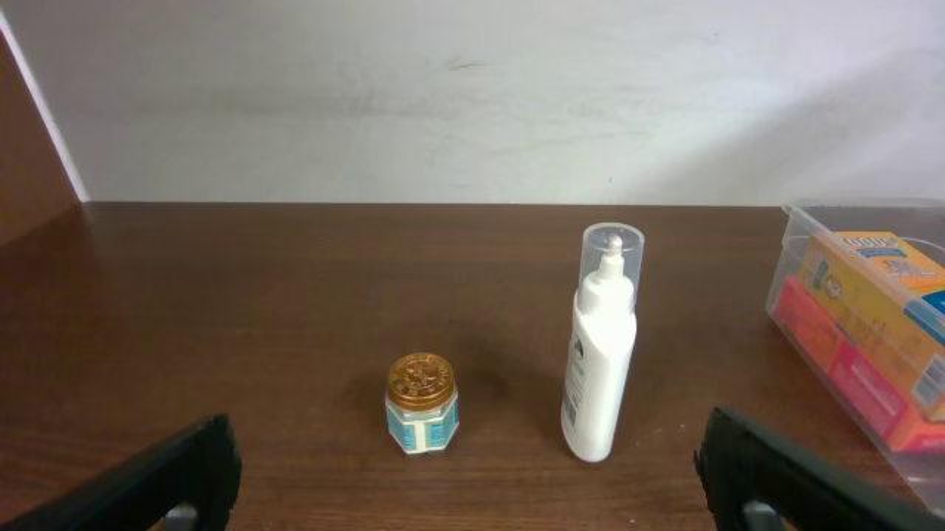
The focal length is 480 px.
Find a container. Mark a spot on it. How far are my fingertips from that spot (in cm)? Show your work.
Where the fingertips would meet: at (469, 436), depth ~ 9.5 cm
Container: at (421, 398), depth ~ 26.8 cm
Forward = object depth - fingertip depth = 26.8 - 9.5 = 17.3 cm
Right of the fingertips ~ -2.9 cm
Down from the fingertips ~ 4.0 cm
Straight-line distance = sqrt(forward**2 + right**2 + down**2) = sqrt(17.3**2 + (-2.9)**2 + 4.0**2) = 18.0 cm
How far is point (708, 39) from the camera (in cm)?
52.2
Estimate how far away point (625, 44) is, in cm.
52.9
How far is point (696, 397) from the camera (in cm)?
33.4
